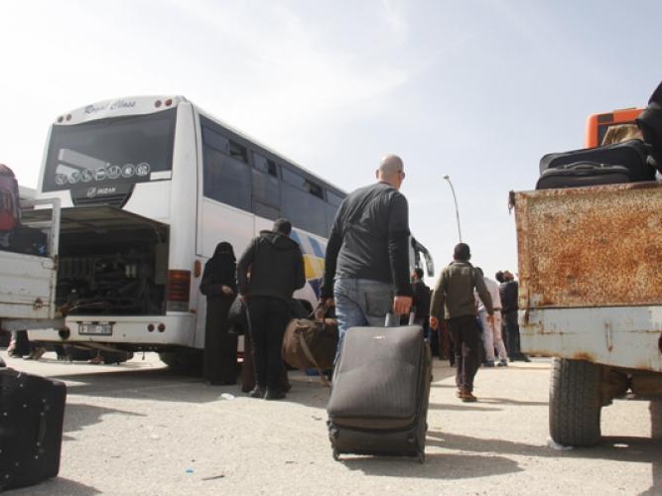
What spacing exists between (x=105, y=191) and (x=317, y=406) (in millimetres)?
4377

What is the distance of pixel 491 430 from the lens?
5.06 m

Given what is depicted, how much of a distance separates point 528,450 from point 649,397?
3166mm

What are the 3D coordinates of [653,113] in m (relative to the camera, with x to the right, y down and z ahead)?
(1.81, -0.75, 3.68)

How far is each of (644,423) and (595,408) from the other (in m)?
1.61

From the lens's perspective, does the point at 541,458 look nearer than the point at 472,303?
Yes

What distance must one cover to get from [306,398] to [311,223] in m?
5.29

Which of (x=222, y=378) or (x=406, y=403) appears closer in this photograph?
(x=406, y=403)

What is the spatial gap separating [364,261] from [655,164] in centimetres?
189

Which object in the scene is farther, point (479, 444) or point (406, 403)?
point (479, 444)

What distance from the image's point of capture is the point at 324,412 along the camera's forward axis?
588cm

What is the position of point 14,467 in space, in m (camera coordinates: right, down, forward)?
(-1.47, 1.02, 3.09)

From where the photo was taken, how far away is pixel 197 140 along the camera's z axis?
8.45m

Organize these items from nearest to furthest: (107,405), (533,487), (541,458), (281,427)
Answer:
(533,487) < (541,458) < (281,427) < (107,405)

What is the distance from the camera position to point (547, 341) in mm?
3451

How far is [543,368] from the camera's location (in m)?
11.8

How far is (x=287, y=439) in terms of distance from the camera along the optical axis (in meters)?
4.47

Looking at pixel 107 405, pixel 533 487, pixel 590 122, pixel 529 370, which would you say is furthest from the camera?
pixel 529 370

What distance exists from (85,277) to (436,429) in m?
5.85

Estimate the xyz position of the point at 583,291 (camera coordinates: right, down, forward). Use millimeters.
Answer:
(1321, 226, 3438)

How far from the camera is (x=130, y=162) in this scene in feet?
28.2

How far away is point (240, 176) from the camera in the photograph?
9512 mm

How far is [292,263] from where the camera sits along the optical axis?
6971 mm
